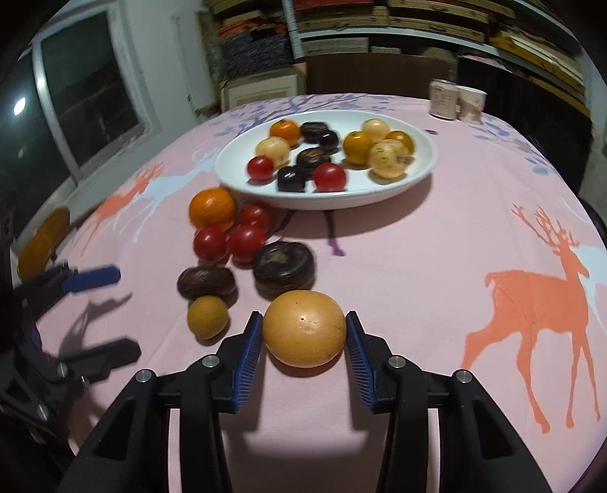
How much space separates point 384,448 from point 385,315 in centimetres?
8.1

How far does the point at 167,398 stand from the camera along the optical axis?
6.0 cm

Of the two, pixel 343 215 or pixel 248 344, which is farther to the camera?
pixel 343 215

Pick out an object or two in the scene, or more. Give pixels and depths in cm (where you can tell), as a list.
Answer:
- yellow-orange fruit [304, 328]: 10.6 cm
- white plate [421, 167]

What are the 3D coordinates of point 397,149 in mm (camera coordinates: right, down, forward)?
(87, -104, 192)

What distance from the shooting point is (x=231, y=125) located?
468mm

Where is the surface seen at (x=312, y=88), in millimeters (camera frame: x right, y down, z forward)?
(42, -1021, 1131)

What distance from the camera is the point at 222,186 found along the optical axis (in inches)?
10.75

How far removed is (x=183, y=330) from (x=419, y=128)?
45.1 centimetres

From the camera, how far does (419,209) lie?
19.5 centimetres

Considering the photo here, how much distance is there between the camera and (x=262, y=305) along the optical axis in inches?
6.08

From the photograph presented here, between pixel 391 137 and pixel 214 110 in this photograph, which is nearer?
pixel 391 137

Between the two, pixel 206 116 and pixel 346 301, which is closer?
pixel 346 301

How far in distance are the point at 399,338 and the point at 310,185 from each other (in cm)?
16.6

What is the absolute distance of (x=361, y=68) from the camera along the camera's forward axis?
3.125ft

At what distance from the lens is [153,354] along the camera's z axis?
135 mm

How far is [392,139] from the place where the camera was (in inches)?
8.52

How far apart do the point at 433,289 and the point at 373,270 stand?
0.04 meters
